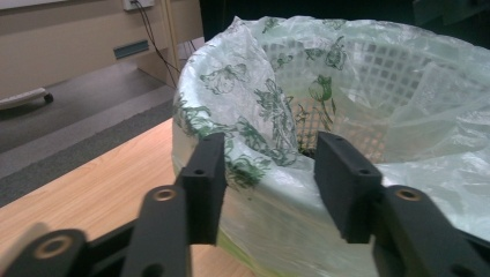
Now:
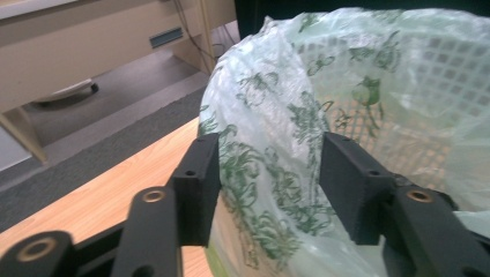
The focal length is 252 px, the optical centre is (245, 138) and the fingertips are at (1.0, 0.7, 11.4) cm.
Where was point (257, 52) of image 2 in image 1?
[227, 47]
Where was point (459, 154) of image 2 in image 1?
[393, 135]
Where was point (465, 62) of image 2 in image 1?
[394, 64]
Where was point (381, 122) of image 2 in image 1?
[334, 117]
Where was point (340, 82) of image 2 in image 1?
[298, 79]
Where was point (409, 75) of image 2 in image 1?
[354, 73]
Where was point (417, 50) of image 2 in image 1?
[359, 53]
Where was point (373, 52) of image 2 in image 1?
[324, 52]
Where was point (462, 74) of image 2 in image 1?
[393, 74]
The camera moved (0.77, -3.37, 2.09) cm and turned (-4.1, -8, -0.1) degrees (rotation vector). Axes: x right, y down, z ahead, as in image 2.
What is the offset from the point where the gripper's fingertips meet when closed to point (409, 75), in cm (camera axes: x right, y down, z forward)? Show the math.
Same point in image 1: (354, 73)
Lens distortion: small
Corrected for the turn = (354, 73) rotated by (4.1, 8, 0.1) degrees = (402, 48)
Parallax in y = 48 - 75 = -27 px
Pixels from centre = 48 - 138 = -90 px
Depth = (focal length * move down - pixels from centre * move ahead) / parallax = (252 * (-3.37) - (-90) * 2.09) / (-27) = (-849.24 - (-188.1)) / (-27) = -661.14 / (-27) = 24.5 cm
Right of the camera ~ 16.2 cm
Down from the camera ~ -6.2 cm
Offset = (right, down, depth) - fingertips = (16.2, -6.2, 24.5) - (1.0, 0.7, 11.4) = (15.2, -6.9, 13.1) cm
Between the fingers? no
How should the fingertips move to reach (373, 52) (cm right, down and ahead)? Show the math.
Same point in image 1: (324, 52)
Lens distortion: small
Corrected for the turn = (324, 52) rotated by (4.1, 8, 0.1) degrees = (368, 26)
Parallax in y = 26 - 52 = -26 px
Pixels from centre = 26 - 138 = -112 px
Depth = (focal length * move down - pixels from centre * move ahead) / parallax = (252 * (-3.37) - (-112) * 2.09) / (-26) = (-849.24 - (-234.08)) / (-26) = -615.16 / (-26) = 23.7 cm
Right of the camera ~ 12.2 cm
Down from the camera ~ -8.2 cm
Offset = (right, down, depth) - fingertips = (12.2, -8.2, 23.7) - (1.0, 0.7, 11.4) = (11.2, -8.9, 12.3) cm
Between the fingers? no
